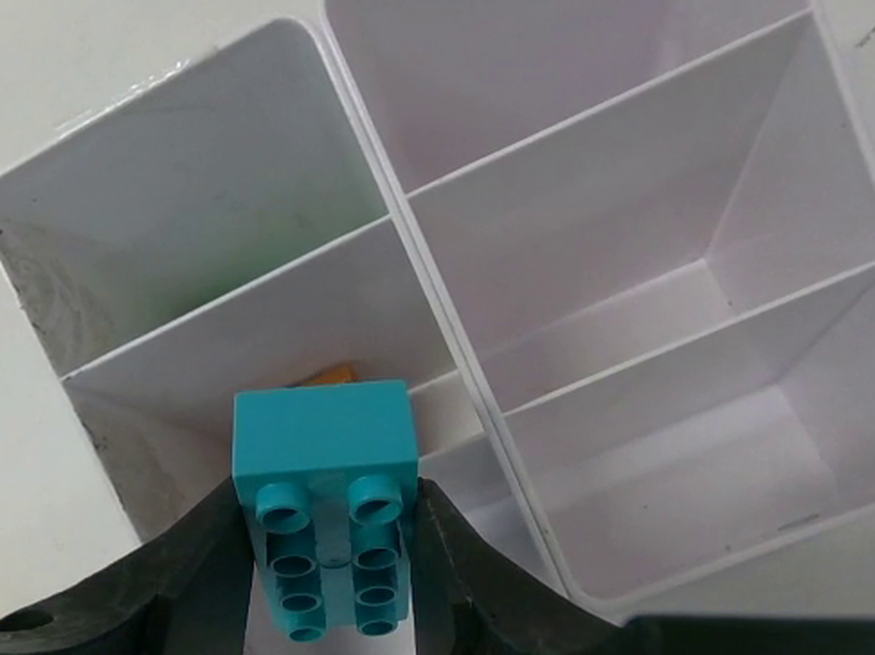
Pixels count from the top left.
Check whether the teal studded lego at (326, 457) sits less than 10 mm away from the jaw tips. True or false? false
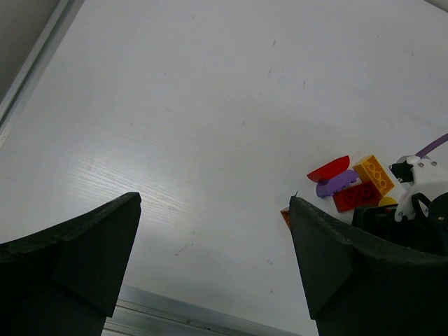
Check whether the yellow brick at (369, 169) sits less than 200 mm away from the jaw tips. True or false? false
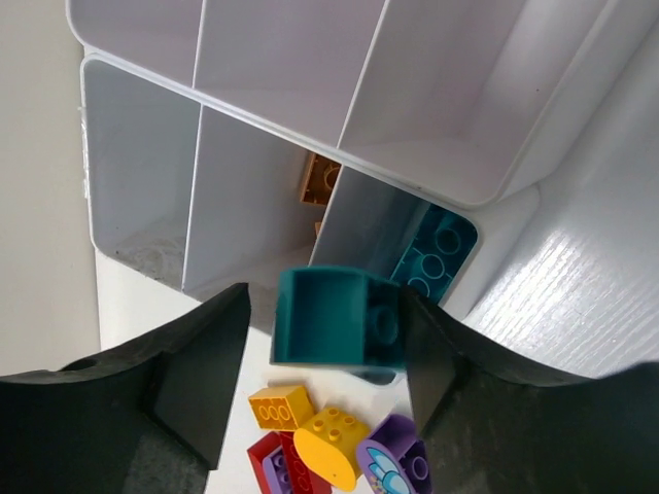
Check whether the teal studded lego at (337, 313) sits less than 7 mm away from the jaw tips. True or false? false
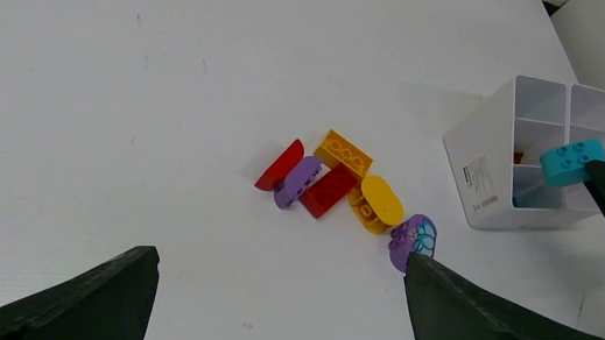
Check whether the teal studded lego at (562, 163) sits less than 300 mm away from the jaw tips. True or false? false
